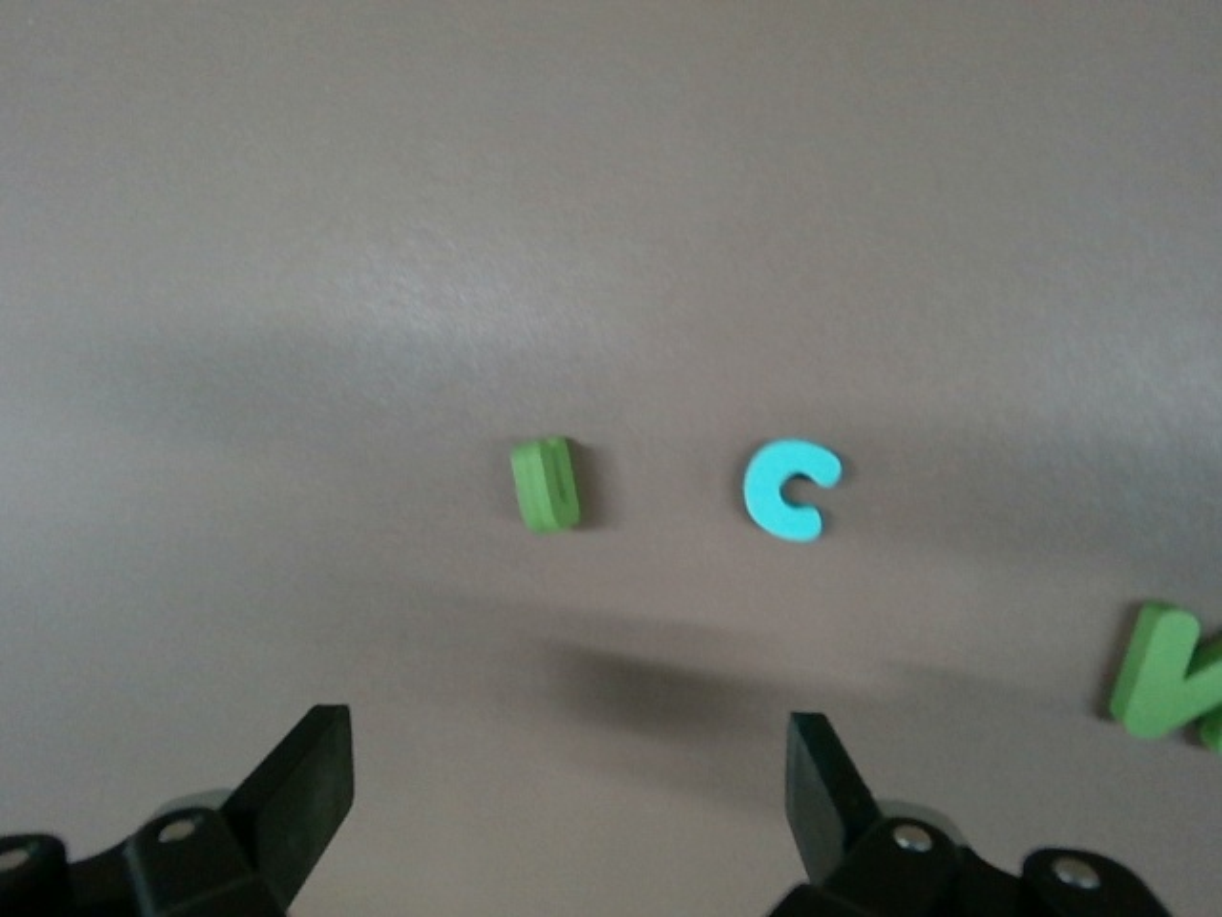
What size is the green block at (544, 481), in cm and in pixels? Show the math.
Actual size: about 2.3 cm
Endpoints: (537, 439), (553, 530)
Size in pixels = sqrt((553 - 537)^2 + (530 - 439)^2) = 92 px
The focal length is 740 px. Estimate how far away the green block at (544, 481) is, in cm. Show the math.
Depth = focal length * actual size / size in pixels = 740 * 2.3 / 92 = 18.5 cm
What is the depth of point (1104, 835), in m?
0.185
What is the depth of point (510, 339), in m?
0.204
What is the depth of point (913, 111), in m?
0.178
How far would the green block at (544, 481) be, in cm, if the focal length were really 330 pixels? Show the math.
Depth = focal length * actual size / size in pixels = 330 * 2.3 / 92 = 8.2 cm
